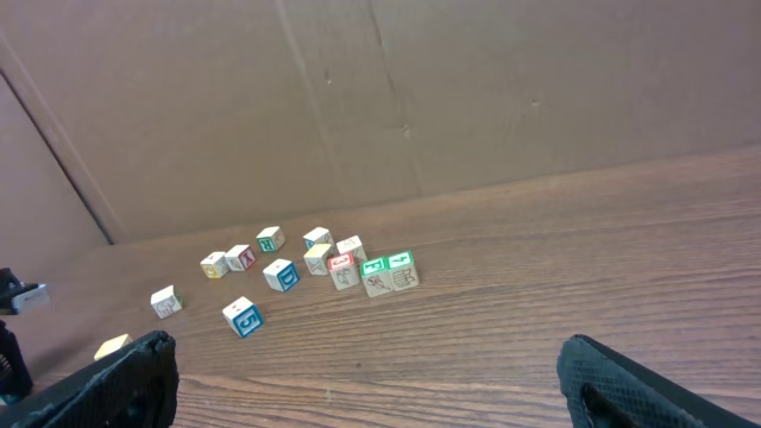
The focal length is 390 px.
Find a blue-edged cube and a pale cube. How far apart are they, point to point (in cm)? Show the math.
Blue-edged cube: pixel (241, 314), depth ≈ 44.0 cm
Pale cube: pixel (341, 265), depth ≈ 46.5 cm
Gap across the image ≈ 12.4 cm
Depth gap = 46.5 - 44.0 = 2.5 cm
Total distance = √(gap across the image² + depth gap²) = √(12.4² + 2.5²) = 12.6 cm
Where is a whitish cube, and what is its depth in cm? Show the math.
Position in the image: (376, 278)
Edge pixels: (372, 261), (381, 294)
Size in the image = √((381 - 372)² + (294 - 261)²) = 34 px
Real size ≈ 3.9 cm
Depth = focal length · real size / size in the image = 390 · 3.9 / 34 = 44.7 cm
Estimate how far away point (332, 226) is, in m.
0.654
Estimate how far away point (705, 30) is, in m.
0.448
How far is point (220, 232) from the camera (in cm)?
79.9
